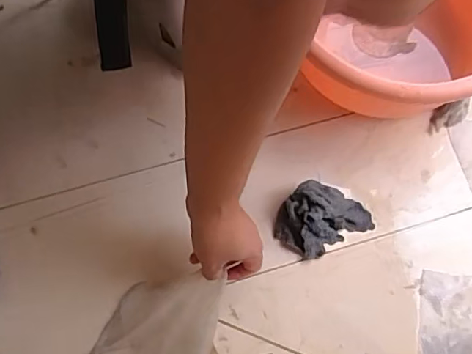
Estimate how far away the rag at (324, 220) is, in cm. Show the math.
Edge pixels: (299, 183), (369, 231)
Actual size ≈ 10.1 cm
Apparent size = √((369 − 299)² + (231 − 183)²) = 85 px
Focal length ≈ 500 px
Depth = focal length × actual size / apparent size = 500 × 10.1 / 85 = 59.4 cm
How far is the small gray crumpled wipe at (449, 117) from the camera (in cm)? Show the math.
Edge pixels: (428, 131), (470, 99)
Actual size ≈ 6.8 cm
Apparent size = √((470 − 428)² + (131 − 99)²) = 53 px
Depth = focal length × actual size / apparent size = 500 × 6.8 / 53 = 64.2 cm
